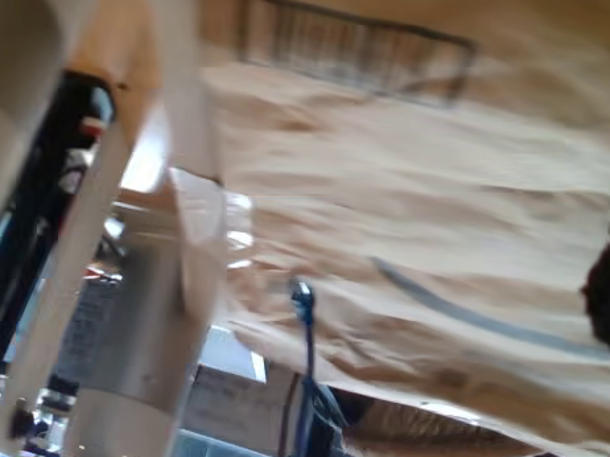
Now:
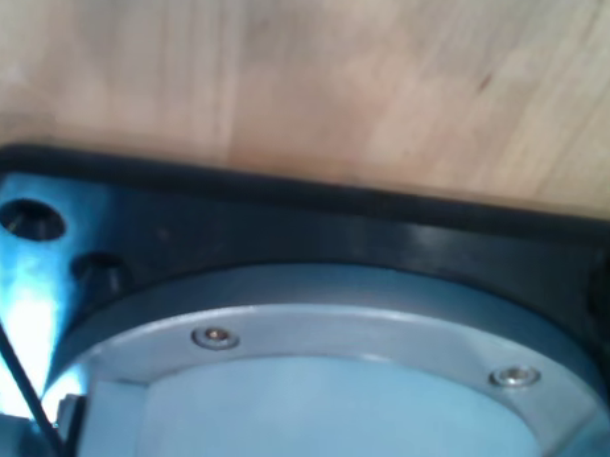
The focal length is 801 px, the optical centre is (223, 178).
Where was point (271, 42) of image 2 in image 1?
out of view
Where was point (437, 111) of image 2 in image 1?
out of view
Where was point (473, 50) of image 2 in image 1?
out of view
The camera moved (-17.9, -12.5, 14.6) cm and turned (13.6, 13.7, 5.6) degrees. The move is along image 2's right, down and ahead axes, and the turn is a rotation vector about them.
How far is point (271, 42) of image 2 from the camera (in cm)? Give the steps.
Match in image 1: out of view, so can't triangulate
Estimated depth ≈ 11.4 cm
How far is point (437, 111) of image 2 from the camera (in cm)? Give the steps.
Match in image 1: out of view, so can't triangulate
Estimated depth ≈ 12.1 cm
